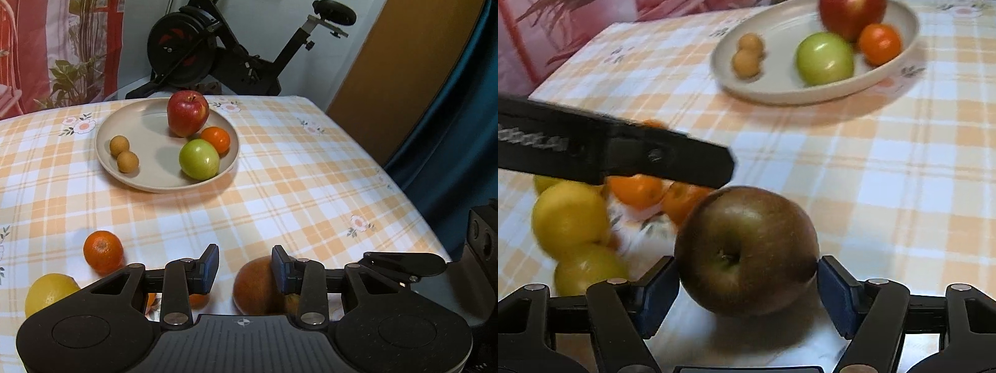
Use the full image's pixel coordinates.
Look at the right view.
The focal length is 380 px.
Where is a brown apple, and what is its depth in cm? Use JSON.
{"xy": [750, 247], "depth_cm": 12.0}
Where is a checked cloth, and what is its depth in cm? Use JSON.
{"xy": [993, 176], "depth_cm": 19.0}
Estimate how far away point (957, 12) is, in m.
0.33
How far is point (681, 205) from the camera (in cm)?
22.1
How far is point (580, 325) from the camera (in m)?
0.09
